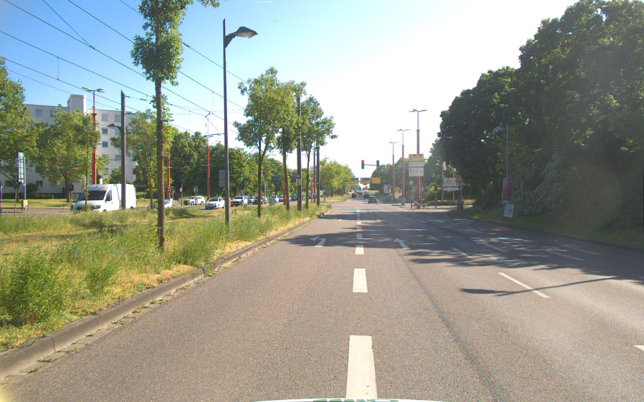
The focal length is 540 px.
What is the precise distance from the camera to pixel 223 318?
6.79 metres

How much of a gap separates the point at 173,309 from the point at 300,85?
80.8 feet

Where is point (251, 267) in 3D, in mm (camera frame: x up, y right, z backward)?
(-1437, -1650, -11696)

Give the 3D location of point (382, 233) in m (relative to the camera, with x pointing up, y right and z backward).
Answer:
(-1.48, 2.39, -23.38)

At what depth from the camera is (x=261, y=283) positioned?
9.66 m

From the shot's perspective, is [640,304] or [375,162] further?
[375,162]

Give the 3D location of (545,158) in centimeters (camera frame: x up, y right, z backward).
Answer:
(293, 1725, -4280)

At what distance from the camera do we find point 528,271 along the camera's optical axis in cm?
1180

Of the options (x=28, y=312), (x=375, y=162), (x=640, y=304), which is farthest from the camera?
(x=375, y=162)

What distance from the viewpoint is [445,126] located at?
52896 millimetres

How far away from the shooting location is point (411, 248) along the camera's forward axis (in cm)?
1682

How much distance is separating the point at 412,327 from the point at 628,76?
77.1 ft

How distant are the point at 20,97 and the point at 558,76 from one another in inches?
1011

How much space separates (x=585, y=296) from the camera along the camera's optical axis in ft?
28.8

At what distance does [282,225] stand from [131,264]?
14.2 m

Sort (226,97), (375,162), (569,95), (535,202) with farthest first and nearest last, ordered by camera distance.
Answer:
(375,162)
(535,202)
(569,95)
(226,97)

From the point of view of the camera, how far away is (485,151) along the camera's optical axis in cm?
5440

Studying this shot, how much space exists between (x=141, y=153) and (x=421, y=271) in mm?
35551

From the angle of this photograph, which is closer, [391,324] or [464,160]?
[391,324]

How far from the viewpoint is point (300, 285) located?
9505mm

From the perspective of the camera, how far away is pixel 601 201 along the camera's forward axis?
25.6m

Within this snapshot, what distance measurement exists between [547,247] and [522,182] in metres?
25.9

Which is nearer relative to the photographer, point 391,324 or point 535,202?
point 391,324
